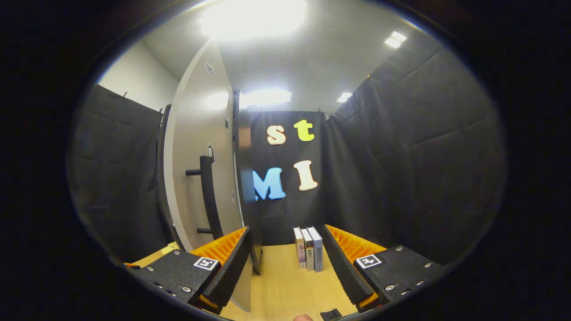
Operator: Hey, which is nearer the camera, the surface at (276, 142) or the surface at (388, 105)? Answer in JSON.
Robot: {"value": "surface at (388, 105)"}
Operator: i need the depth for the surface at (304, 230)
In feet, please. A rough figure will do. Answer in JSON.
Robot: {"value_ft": 2}
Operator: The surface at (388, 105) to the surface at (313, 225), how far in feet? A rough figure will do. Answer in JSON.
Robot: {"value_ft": 4}
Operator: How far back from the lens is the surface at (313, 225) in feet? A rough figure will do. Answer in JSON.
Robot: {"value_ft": 4}
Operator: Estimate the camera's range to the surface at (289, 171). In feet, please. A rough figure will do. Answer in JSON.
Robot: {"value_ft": 4}
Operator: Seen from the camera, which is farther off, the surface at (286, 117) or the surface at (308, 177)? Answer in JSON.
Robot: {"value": "surface at (286, 117)"}
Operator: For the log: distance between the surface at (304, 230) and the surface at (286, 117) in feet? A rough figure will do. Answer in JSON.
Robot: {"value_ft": 4}
